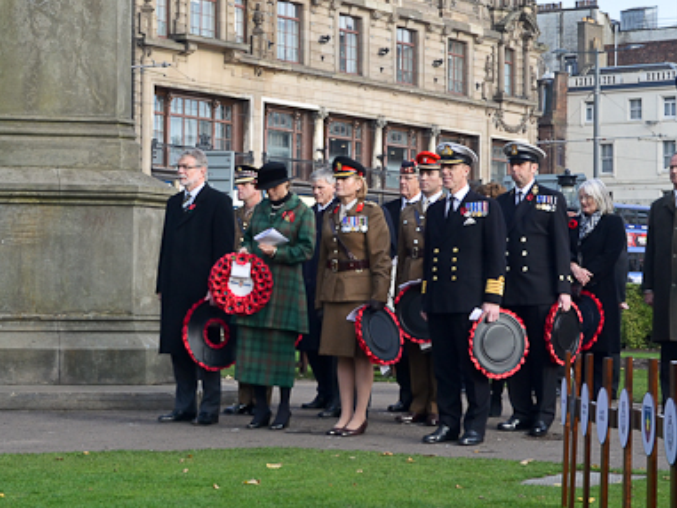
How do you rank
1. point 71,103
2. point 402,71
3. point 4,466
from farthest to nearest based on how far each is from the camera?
point 402,71 → point 71,103 → point 4,466

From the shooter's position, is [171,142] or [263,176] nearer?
[263,176]

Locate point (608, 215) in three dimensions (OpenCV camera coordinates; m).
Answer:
(2.49, -0.35, 14.58)

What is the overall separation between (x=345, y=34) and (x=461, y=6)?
367 inches

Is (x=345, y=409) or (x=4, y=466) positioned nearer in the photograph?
(x=4, y=466)

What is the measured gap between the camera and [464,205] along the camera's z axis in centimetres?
1196

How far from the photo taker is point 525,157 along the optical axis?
13035 millimetres

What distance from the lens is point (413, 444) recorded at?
11779 millimetres

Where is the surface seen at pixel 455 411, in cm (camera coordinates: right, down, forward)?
(88, 118, 1177)

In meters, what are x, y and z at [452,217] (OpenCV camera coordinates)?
(0.86, -0.28, 11.96)

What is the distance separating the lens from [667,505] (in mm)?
8318

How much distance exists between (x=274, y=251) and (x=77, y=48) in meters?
3.53

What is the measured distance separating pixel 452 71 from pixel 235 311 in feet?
216

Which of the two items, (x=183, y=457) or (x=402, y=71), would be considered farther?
(x=402, y=71)

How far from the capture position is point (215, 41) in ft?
204

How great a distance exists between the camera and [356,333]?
40.1ft

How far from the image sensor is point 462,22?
254 ft

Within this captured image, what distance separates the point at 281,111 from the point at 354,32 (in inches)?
247

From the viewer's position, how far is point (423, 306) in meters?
12.8

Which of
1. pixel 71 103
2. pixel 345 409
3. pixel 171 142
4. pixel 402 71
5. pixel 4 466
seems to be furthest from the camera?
pixel 402 71

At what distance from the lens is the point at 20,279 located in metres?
14.1

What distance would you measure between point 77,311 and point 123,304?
0.43m

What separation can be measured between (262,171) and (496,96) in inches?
2653
